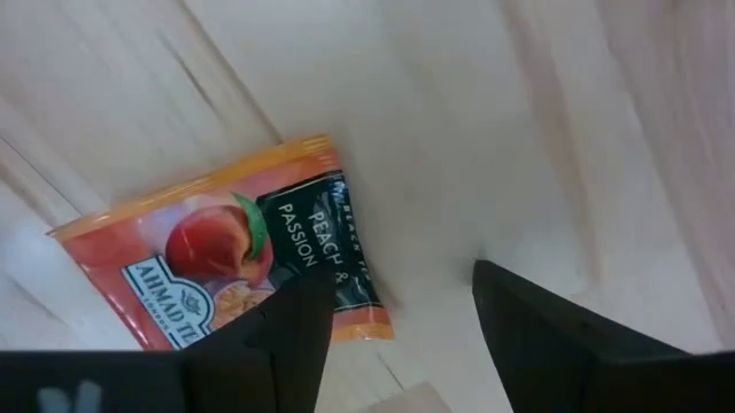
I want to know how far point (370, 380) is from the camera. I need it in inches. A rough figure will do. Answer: 5
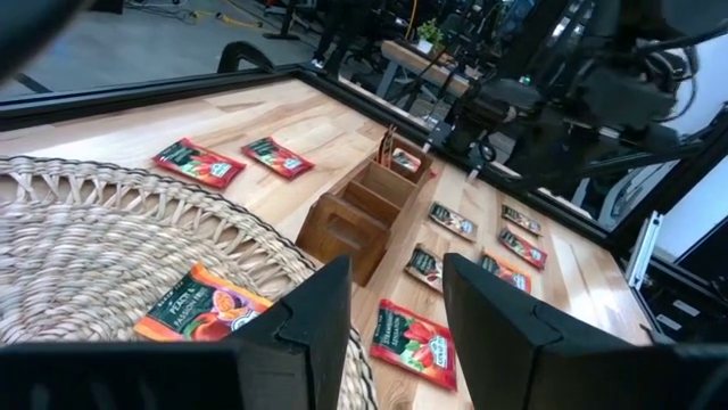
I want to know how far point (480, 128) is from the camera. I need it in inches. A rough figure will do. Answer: 28
